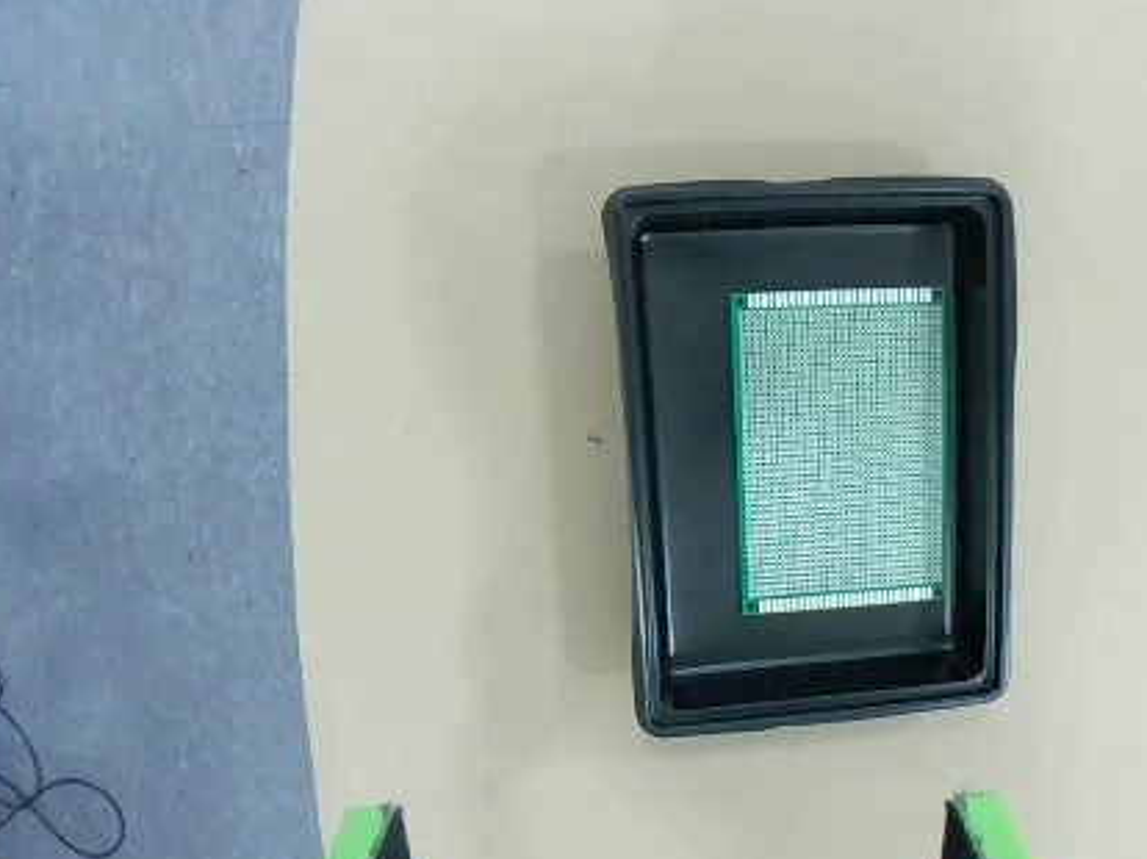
The overall length of the green board at pixel (838, 369) works out to 11.9 centimetres.
The true width of the green board at pixel (838, 369) is 7.9 centimetres.
Side to side, the width of the black ESD tray at pixel (691, 245) is about 13.1 centimetres.
